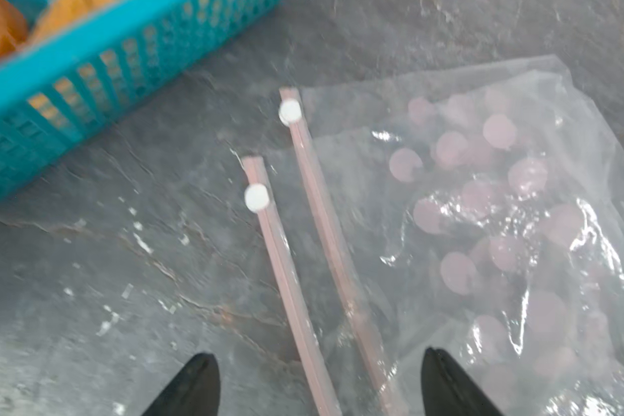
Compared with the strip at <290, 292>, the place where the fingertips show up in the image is lower.
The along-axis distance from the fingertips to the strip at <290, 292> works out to 4 in.
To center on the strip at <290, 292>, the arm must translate left.
